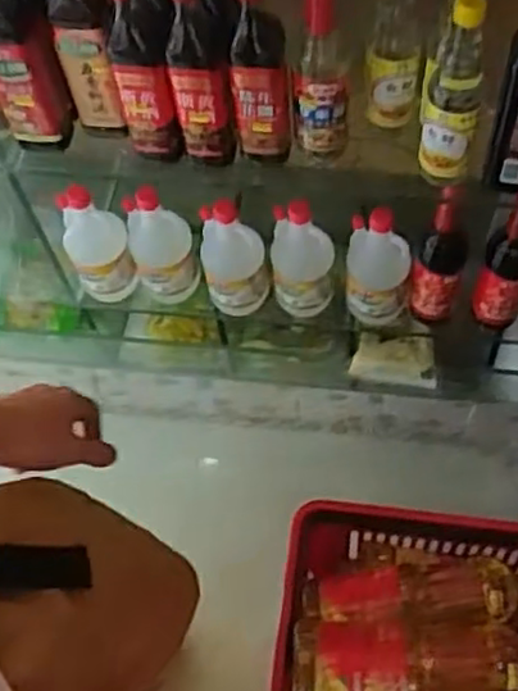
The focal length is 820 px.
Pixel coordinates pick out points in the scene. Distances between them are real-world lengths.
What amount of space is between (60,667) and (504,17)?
2.239ft

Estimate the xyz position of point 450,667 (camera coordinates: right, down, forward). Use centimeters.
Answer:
(17.4, 28.9, 75.7)

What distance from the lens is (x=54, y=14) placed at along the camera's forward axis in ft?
2.840

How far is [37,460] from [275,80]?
467 millimetres

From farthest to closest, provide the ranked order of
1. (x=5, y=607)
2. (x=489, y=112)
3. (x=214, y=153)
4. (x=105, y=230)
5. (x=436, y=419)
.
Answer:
(x=436, y=419)
(x=105, y=230)
(x=214, y=153)
(x=489, y=112)
(x=5, y=607)

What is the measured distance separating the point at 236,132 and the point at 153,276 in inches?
13.58

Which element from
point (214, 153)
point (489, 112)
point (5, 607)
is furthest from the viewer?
point (214, 153)

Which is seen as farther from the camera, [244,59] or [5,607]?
[244,59]

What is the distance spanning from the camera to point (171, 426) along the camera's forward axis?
5.555ft

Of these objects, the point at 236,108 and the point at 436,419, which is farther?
the point at 436,419

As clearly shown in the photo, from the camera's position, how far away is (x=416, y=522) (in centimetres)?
90.3

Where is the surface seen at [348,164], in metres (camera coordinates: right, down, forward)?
(0.155, -0.314, 1.390)

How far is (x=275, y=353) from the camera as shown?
4.603 feet

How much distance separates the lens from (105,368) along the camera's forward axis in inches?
60.96

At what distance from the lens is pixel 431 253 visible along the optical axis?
1104mm

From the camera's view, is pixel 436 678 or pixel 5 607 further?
pixel 436 678

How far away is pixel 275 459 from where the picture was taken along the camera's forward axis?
1664 millimetres

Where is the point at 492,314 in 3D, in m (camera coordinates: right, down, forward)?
(0.345, -0.045, 1.185)

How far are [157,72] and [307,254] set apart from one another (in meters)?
0.364

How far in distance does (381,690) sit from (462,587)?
0.452ft

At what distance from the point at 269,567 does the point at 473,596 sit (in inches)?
29.16

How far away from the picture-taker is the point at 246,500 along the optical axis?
1.618 m

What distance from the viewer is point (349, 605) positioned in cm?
84.3
